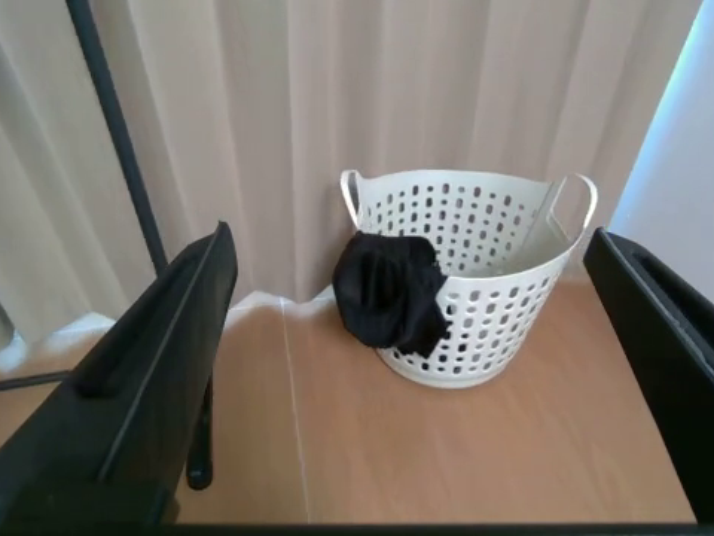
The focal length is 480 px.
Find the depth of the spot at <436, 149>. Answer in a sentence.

In camera coordinates, the spot at <436, 149> has a depth of 101.5 centimetres.

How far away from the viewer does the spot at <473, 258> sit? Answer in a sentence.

Measured from the camera, the spot at <473, 258> is 113.8 centimetres away.

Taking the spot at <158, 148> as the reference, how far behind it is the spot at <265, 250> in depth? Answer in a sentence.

From the viewpoint, the spot at <265, 250> is farther than the spot at <158, 148> by approximately 24.3 centimetres.

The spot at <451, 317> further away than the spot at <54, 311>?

Nope

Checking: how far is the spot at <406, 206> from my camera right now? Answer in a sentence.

The estimated depth of the spot at <406, 206> from the camera is 106.9 centimetres.

